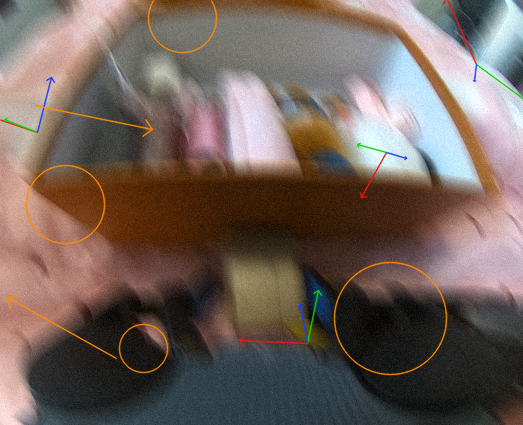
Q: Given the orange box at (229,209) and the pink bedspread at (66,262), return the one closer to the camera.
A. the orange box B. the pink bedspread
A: A
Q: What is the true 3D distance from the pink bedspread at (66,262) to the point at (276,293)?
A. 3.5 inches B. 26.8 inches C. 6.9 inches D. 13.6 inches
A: C
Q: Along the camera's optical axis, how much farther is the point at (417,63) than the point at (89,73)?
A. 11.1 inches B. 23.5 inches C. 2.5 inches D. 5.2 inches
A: C
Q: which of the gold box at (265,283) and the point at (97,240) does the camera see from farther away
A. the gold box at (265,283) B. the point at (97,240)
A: B
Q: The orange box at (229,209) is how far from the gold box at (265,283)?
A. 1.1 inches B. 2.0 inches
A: B
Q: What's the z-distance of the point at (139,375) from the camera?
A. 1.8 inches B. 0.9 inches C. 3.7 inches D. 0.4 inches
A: A
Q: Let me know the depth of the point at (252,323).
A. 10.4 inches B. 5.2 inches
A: B
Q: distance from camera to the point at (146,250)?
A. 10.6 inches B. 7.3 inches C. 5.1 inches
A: B
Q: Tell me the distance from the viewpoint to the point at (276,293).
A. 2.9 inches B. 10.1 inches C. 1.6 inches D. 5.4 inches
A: D
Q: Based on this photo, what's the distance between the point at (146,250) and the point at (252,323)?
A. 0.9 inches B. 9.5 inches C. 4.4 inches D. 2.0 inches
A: C
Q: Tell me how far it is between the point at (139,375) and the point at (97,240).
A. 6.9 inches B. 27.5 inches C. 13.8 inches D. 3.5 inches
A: A
